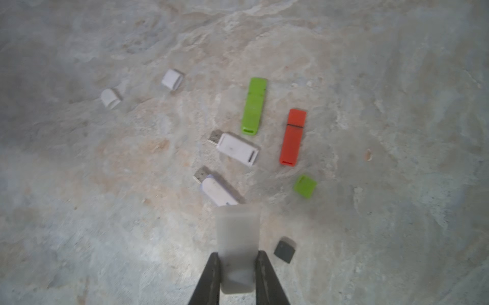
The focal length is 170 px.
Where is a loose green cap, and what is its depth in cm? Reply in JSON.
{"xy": [305, 186], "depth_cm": 17.7}
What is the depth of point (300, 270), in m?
0.174
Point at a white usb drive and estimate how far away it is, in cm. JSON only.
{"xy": [237, 149], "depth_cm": 18.7}
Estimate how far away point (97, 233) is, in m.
0.199
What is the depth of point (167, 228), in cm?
19.2
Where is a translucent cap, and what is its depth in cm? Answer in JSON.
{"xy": [237, 226], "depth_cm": 8.1}
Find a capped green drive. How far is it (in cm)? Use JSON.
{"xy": [255, 105], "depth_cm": 18.9}
